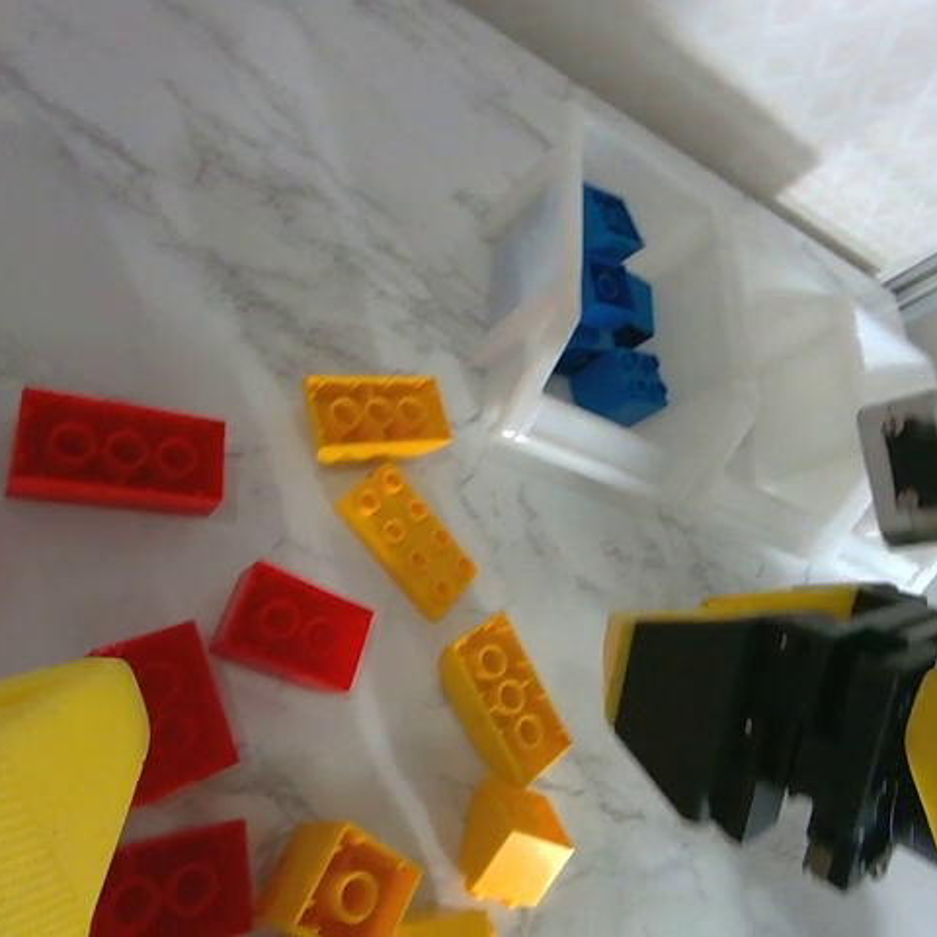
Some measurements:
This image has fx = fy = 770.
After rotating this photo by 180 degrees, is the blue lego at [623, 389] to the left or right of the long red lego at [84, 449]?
left
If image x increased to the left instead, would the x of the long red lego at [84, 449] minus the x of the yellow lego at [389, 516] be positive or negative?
positive
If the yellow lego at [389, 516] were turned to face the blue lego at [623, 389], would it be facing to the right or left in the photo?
right
